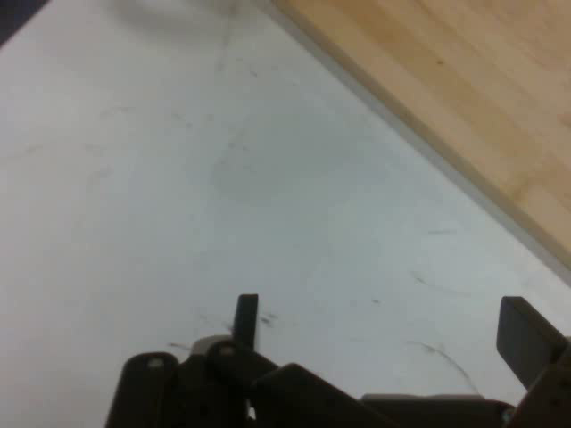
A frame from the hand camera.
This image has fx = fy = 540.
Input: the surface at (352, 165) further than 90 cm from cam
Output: no
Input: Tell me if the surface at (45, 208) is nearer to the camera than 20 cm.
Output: no
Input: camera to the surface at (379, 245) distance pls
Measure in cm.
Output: 35.5 cm
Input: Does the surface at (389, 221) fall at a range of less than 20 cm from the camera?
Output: no
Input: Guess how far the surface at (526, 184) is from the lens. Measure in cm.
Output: 37.0 cm
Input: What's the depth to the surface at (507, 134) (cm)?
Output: 37.8 cm
